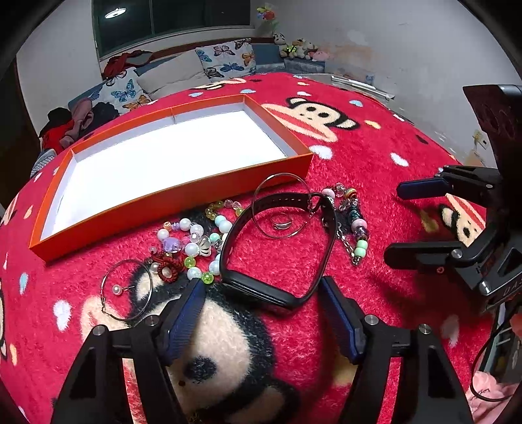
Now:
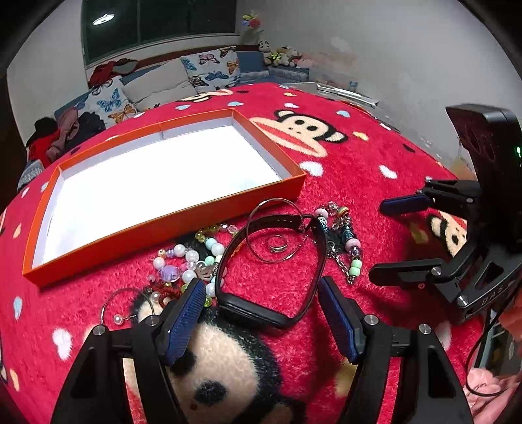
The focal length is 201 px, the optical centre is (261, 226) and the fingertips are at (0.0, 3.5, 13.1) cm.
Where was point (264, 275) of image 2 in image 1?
[266, 251]
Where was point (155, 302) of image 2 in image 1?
[154, 273]
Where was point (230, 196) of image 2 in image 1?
[235, 170]
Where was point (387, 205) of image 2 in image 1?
[405, 187]
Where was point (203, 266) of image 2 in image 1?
[205, 240]
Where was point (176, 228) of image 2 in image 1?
[181, 201]
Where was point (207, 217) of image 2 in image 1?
[212, 191]
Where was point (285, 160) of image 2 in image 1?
[294, 142]
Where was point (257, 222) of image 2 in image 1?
[264, 200]
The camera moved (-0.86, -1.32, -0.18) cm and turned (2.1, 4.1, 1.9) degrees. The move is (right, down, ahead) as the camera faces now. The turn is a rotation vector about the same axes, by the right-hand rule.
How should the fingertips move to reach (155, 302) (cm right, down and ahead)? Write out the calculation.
Same point in image 1: (154, 273)
Lens distortion: too large to triangulate
Depth ≈ 12.2 cm
Right of the camera ≈ -7.6 cm
Down from the camera ≈ 5.5 cm
From the fingertips = (right, down, depth) - fingertips = (-7.6, 5.5, 12.2) - (0.0, 3.5, 13.1) = (-7.6, 2.0, -0.9) cm
Between the fingers? no
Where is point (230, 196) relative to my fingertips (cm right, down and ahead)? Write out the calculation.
Same point in image 1: (235, 170)
Lens distortion: small
Corrected for the turn = (235, 170) rotated by (-2.1, -4.1, -1.9) degrees = (219, 178)
Parallax in y = 178 - 196 = -18 px
Pixels from centre = 178 - 226 = -48 px
Depth = (focal length * move down - pixels from centre * move ahead) / parallax = (201 * (-1.32) - (-48) * (-0.18)) / (-18) = (-265.32 - 8.64) / (-18) = -273.96 / (-18) = 15.2 cm
Right of the camera = (x - centre x) * depth / focal length = (230 - 261) * 15.2 / 201 = -2.3 cm
Down from the camera = (y - centre y) * depth / focal length = (196 - 226) * 15.2 / 201 = -2.3 cm
From the fingertips = (right, down, depth) - fingertips = (-2.3, -2.3, 15.2) - (0.0, 3.5, 13.1) = (-2.3, -5.8, 2.1) cm
Between the fingers? no
